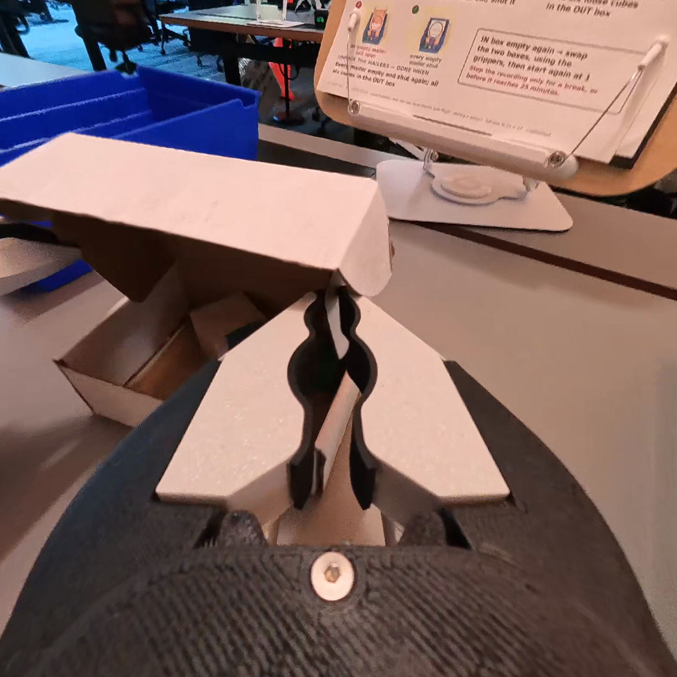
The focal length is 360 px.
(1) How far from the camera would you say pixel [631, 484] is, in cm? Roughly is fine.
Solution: Estimated at 21 cm.
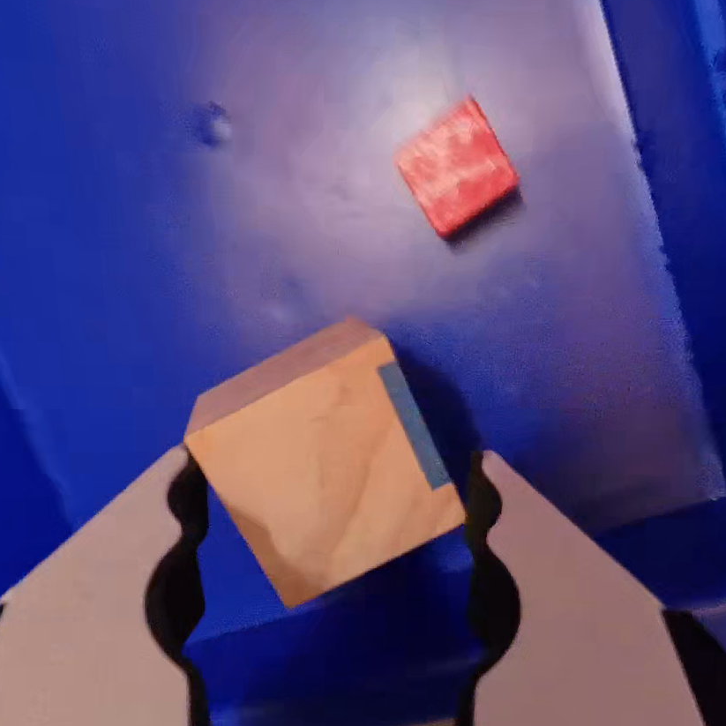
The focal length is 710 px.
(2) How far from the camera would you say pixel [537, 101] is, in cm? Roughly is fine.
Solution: Estimated at 18 cm.
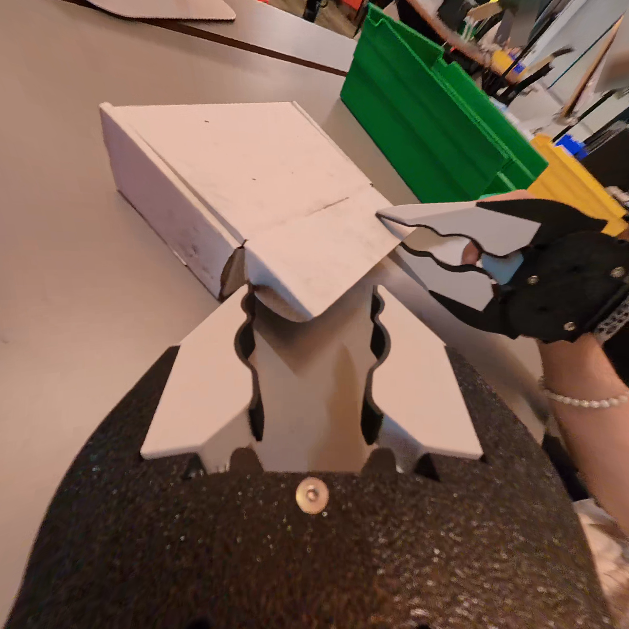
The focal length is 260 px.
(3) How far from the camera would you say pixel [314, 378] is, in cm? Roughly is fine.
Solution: Estimated at 18 cm.
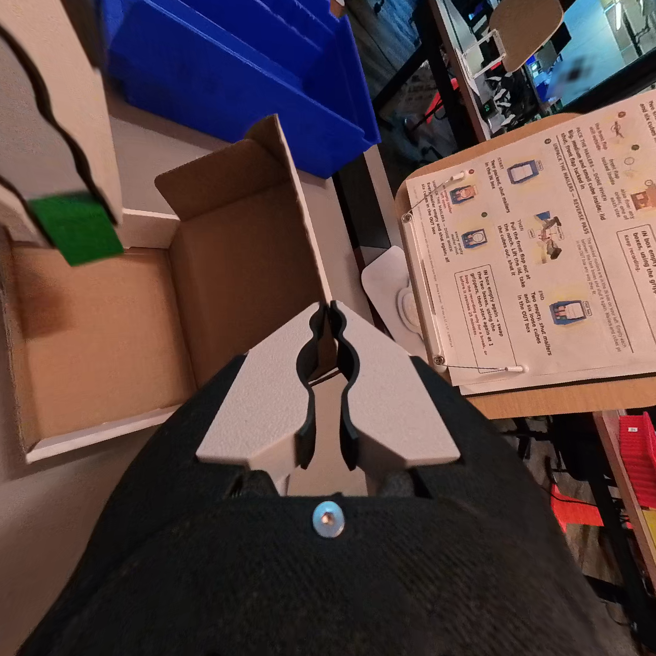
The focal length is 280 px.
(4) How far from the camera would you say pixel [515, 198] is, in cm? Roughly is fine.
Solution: Estimated at 33 cm.
